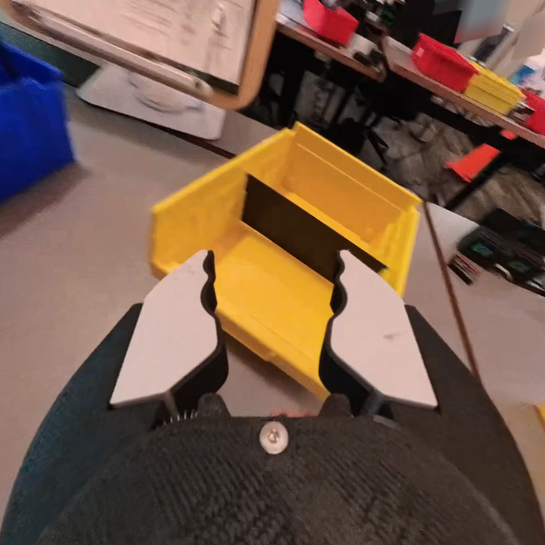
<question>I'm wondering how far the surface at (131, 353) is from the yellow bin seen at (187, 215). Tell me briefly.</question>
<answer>Roughly 18.3 cm in a straight line.</answer>
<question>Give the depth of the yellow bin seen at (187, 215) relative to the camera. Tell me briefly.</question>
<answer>23.2 cm.</answer>
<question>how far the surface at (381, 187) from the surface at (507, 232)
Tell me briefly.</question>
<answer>roughly 34.5 cm</answer>
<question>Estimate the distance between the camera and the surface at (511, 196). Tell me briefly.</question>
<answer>Looks like 298.1 cm.</answer>
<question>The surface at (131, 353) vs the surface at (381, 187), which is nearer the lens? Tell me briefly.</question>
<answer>It's the surface at (131, 353).</answer>
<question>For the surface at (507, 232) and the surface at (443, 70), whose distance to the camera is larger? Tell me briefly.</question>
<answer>The surface at (443, 70) is more distant.</answer>
